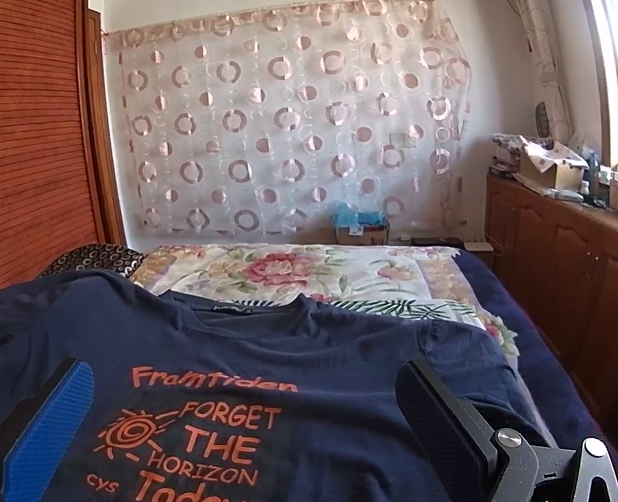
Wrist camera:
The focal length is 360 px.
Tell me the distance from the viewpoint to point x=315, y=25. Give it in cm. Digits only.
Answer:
188.3
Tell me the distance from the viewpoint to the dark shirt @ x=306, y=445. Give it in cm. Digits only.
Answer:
25.1
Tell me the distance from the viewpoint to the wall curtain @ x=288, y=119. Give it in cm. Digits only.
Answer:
206.7
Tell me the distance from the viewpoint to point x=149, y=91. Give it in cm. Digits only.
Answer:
206.1
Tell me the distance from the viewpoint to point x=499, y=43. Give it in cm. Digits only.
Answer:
178.5
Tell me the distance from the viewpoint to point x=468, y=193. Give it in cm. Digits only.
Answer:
206.7
